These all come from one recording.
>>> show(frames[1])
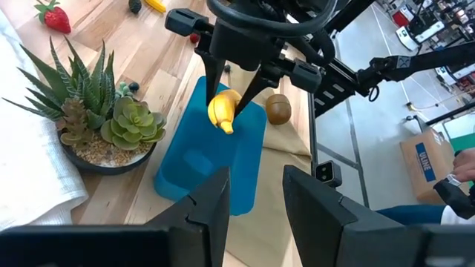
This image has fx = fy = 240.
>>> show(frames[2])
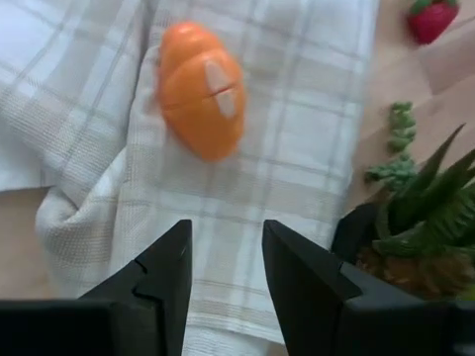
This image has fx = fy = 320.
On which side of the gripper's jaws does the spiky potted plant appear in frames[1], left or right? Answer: left
